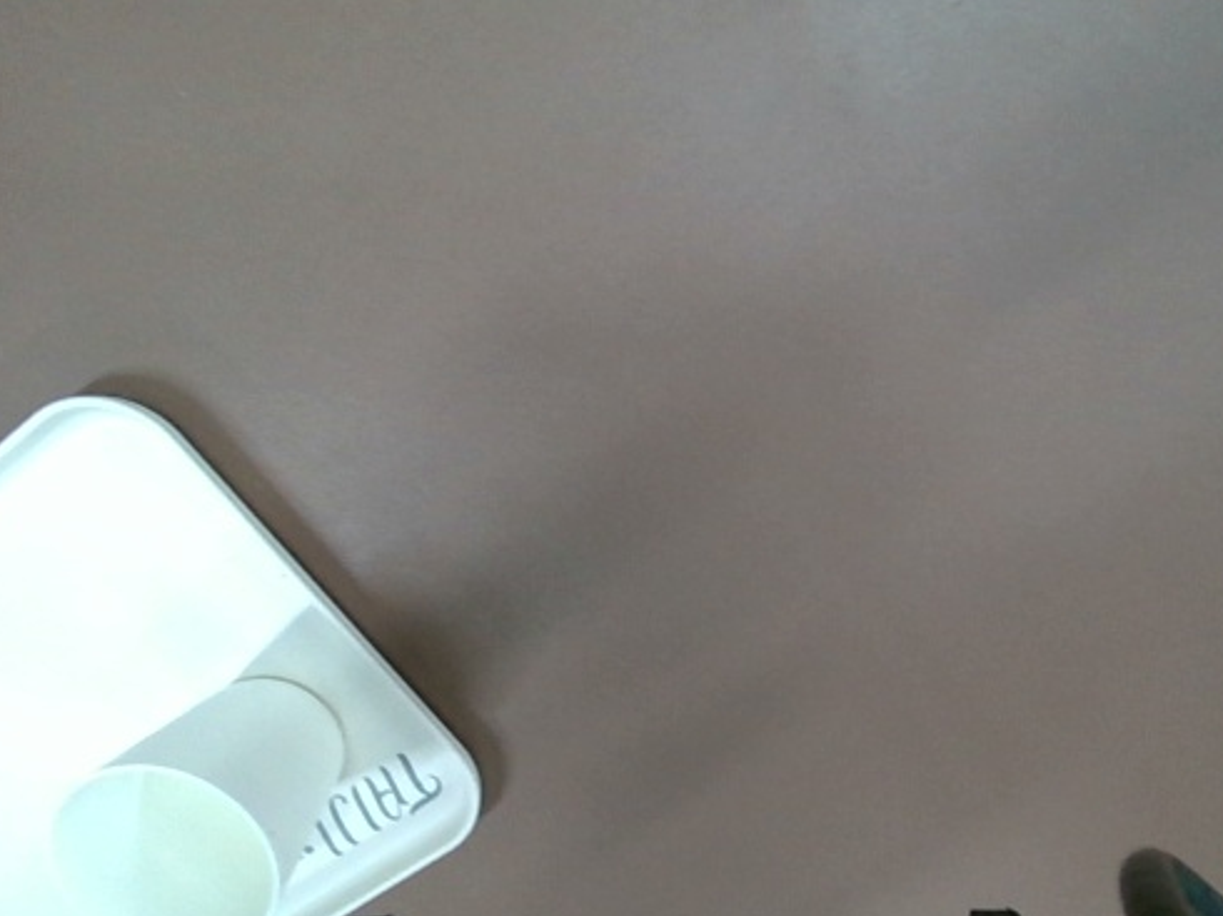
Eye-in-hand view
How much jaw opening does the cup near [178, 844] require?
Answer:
For the cup near [178, 844], the width is 0.067 m.
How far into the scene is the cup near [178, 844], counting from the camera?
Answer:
Seen from the camera, the cup near [178, 844] lies at a depth of 0.346 m.
